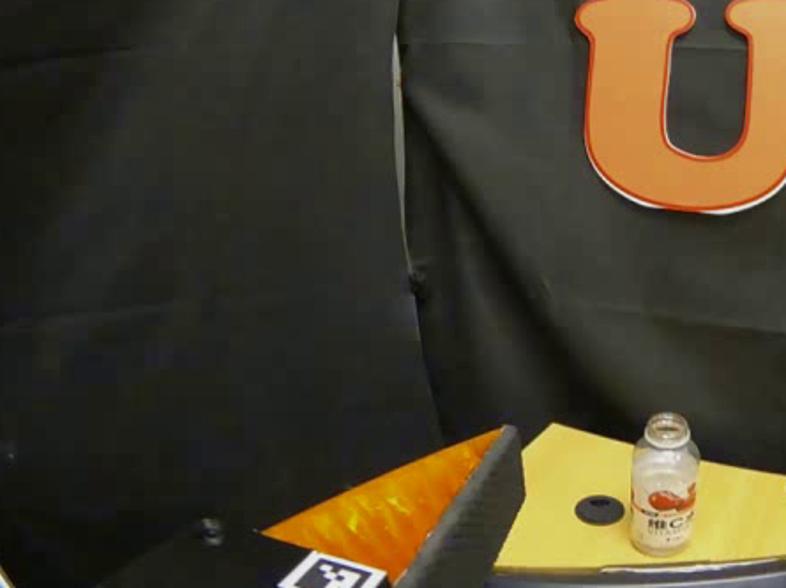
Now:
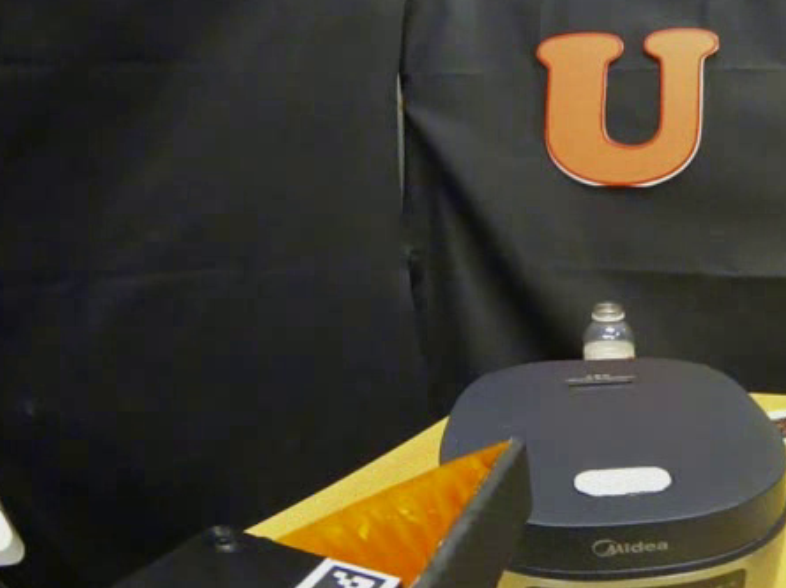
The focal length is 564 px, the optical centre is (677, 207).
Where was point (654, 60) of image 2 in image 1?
[739, 38]
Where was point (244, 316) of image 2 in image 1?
[212, 361]
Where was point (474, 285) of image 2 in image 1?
[492, 318]
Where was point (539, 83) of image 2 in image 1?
[578, 60]
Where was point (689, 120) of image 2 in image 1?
out of view
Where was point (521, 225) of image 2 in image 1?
[552, 252]
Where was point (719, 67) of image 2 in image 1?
out of view
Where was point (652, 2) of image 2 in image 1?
out of view
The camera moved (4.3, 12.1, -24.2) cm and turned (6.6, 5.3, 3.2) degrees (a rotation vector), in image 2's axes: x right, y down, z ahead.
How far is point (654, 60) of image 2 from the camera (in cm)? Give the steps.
In image 1: (739, 38)
Lens distortion: too large to triangulate
Depth ≈ 88.8 cm
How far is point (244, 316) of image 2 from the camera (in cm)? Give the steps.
In image 1: (212, 361)
Lens distortion: too large to triangulate
Depth ≈ 66.9 cm
